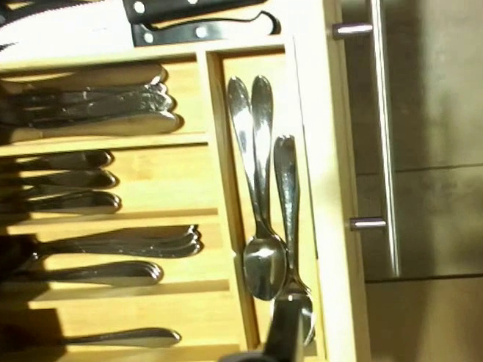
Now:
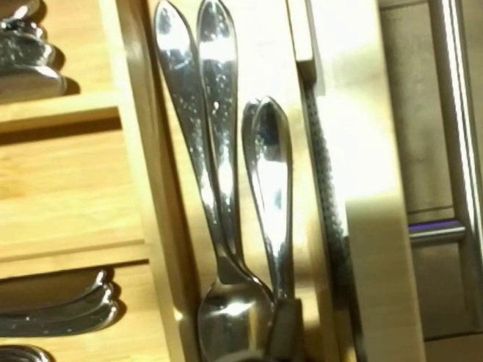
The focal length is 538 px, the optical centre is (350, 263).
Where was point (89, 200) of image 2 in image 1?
[187, 184]
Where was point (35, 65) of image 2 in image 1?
[160, 110]
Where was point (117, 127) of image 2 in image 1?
[205, 144]
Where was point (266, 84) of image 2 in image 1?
[288, 127]
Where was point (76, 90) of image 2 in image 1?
[182, 123]
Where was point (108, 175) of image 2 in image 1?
[198, 171]
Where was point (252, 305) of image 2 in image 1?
[274, 251]
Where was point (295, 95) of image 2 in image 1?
[301, 135]
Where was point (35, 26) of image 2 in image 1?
[162, 85]
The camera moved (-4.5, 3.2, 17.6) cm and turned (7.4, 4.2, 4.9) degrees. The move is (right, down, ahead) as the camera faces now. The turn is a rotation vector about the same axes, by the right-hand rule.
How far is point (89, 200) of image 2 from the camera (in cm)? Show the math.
Match in image 1: (187, 184)
Lens distortion: small
With the camera's turn undone = (187, 184) rotated by (-7.4, -4.2, -4.9) degrees = (141, 269)
Disparity in y = 269 - 200 = 69 px
Pixels from centre = 269 - 263 = 6 px
Depth = (focal length * move down - pixels from centre * move ahead) / disparity = (538 * 3.2 - 6 * 17.6) / 69 = (1721.6 - 105.6) / 69 = 1616 / 69 = 23.4 cm
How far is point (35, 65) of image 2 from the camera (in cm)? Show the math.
Match in image 1: (160, 110)
Lens distortion: small
With the camera's turn undone = (160, 110) rotated by (-7.4, -4.2, -4.9) degrees = (110, 198)
Disparity in y = 198 - 65 = 133 px
Pixels from centre = 198 - 263 = -65 px
Depth = (focal length * move down - pixels from centre * move ahead) / disparity = (538 * 3.2 - (-65) * 17.6) / 133 = (1721.6 - (-1144)) / 133 = 2865.6 / 133 = 21.5 cm
